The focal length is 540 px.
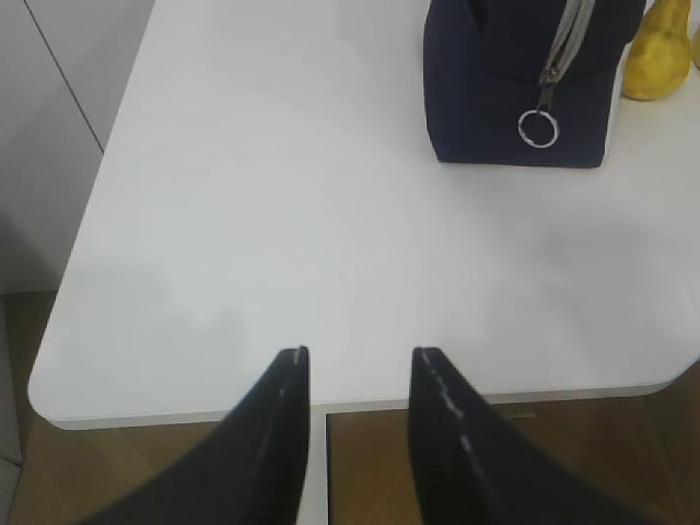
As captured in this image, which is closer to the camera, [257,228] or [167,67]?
[257,228]

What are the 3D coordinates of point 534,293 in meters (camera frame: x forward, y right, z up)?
(0.376, 0.128, -0.034)

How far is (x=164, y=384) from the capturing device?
13.44 inches

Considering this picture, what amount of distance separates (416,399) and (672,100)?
0.507 meters

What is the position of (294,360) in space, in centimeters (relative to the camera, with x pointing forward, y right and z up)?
(10.7, -1.1, -2.3)

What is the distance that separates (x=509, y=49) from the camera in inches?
13.98

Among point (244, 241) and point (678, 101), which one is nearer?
point (244, 241)

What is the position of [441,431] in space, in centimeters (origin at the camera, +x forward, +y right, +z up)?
(8.9, 1.5, -3.1)

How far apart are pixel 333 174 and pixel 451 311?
0.156 m

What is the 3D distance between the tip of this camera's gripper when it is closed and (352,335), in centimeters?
24.0

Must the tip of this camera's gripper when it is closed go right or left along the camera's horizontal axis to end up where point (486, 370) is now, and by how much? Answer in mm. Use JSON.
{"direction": "right", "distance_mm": 84}

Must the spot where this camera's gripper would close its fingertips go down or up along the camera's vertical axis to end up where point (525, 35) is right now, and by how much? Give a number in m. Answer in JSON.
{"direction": "up", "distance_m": 0.165}

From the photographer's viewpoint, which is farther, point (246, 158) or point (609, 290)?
point (246, 158)

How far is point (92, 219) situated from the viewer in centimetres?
42.5

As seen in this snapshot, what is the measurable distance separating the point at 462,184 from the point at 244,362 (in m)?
0.223

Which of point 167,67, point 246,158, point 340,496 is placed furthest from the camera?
point 340,496

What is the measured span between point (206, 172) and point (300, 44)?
0.201 metres

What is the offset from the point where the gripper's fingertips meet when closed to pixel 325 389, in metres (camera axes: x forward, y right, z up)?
(0.217, -0.018, -0.059)

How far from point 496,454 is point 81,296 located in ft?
1.214

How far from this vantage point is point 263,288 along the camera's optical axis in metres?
0.382

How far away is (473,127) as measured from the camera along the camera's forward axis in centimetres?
40.6

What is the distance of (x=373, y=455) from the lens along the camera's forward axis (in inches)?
41.17

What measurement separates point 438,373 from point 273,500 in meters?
0.040

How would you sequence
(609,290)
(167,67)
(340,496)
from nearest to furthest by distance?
(609,290) < (167,67) < (340,496)

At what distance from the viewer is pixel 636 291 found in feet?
1.232

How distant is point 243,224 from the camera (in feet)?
1.373

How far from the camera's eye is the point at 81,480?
1.065 metres
